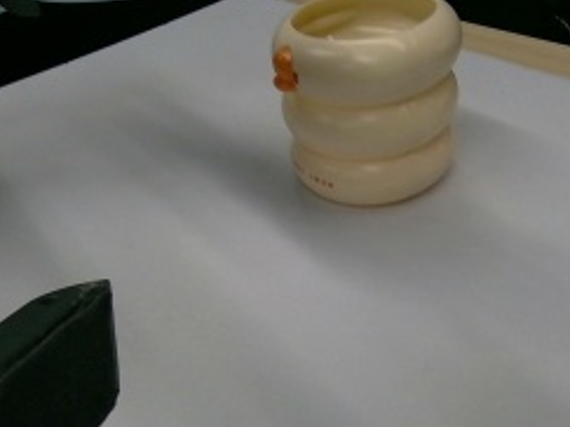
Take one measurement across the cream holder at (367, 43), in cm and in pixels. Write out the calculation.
Actual size ≈ 9.3 cm
Edges: (285, 95), (456, 95)
Size in the image = 456 - 285 = 171 px
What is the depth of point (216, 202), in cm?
33.2
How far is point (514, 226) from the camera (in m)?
0.278
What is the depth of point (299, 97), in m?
0.271
